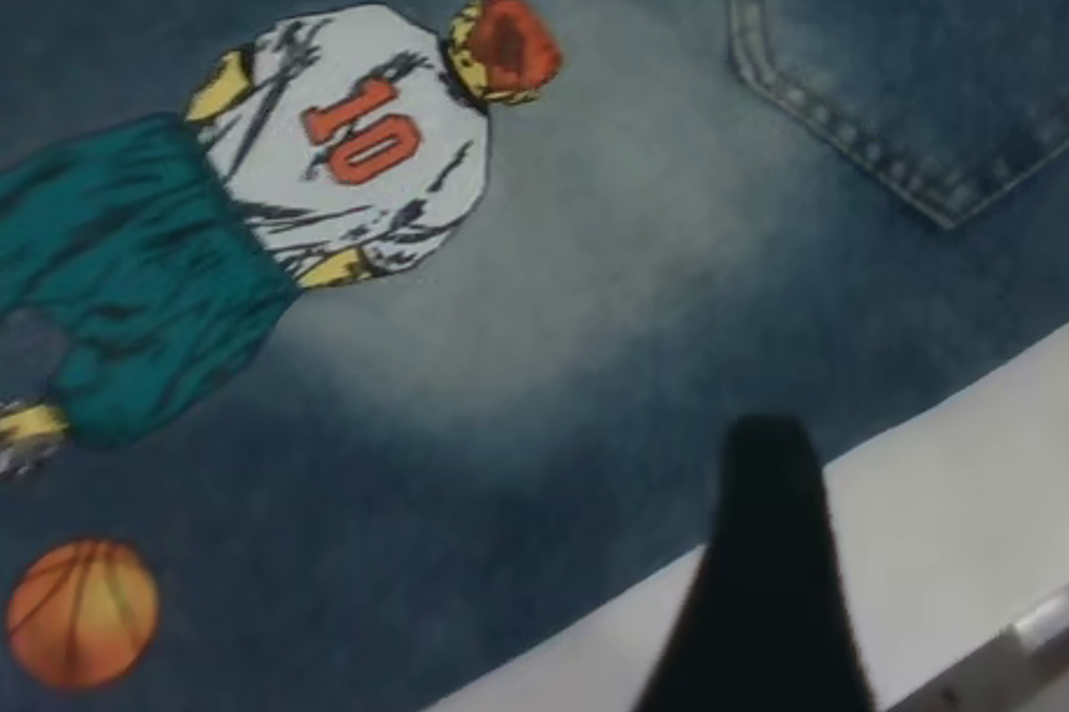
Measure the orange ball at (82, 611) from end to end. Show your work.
True size ≈ 2.5 cm
Opposite edges: (35, 564), (134, 663)
Apparent size = √((134 - 35)² + (663 - 564)²) = 140 px
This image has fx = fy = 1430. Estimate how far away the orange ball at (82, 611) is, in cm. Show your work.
Distance from the camera = focal length × true size / apparent size = 1430 × 2.5 / 140 = 25.5 cm
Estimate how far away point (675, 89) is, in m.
0.311
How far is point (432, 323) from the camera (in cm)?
28.7
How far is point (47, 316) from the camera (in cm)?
26.7
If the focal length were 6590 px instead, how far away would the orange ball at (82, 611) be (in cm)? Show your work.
Distance from the camera = focal length × true size / apparent size = 6590 × 2.5 / 140 = 117.7 cm
